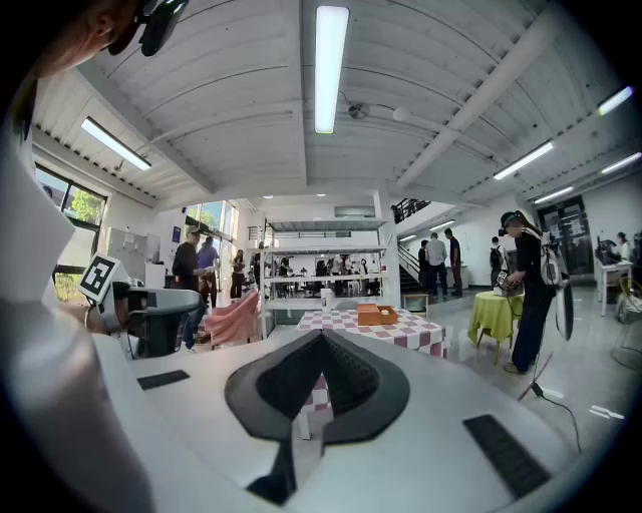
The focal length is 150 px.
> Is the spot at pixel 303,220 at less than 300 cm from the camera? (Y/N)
Y
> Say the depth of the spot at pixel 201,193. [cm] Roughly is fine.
About 267 cm
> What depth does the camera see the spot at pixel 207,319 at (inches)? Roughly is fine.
About 59 in
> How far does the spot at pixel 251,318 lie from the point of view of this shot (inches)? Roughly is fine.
About 72 in
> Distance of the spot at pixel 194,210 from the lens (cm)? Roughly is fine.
About 452 cm
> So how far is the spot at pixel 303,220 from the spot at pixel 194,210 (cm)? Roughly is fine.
About 518 cm
